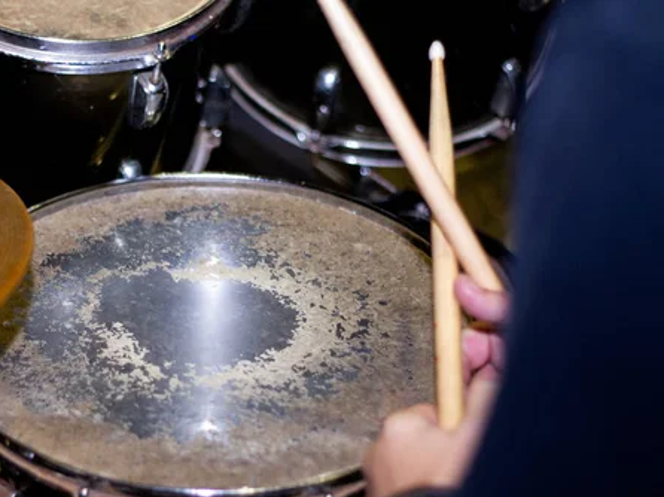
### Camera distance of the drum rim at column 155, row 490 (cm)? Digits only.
100.8

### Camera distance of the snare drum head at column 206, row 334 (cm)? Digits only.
116.0

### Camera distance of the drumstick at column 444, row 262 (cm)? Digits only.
106.0

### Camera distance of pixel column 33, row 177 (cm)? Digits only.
150.3

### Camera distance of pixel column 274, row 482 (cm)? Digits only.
103.3

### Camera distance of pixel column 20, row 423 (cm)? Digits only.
107.1

